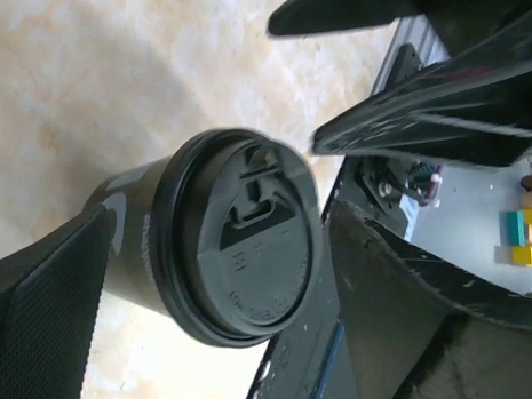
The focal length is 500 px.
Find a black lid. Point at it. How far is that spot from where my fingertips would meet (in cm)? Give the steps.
Where the fingertips would meet: at (219, 214), depth ≈ 14.9 cm
Black lid: at (249, 230), depth ≈ 19.4 cm
Forward = object depth - fingertip depth = 19.4 - 14.9 = 4.5 cm
Right of the fingertips ≈ 1.2 cm
Down from the fingertips ≈ 1.2 cm
Straight-line distance = √(forward² + right² + down²) = √(4.5² + 1.2² + 1.2²) = 4.8 cm
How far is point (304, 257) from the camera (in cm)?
21.5
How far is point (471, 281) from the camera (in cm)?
8.7
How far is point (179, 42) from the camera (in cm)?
31.8
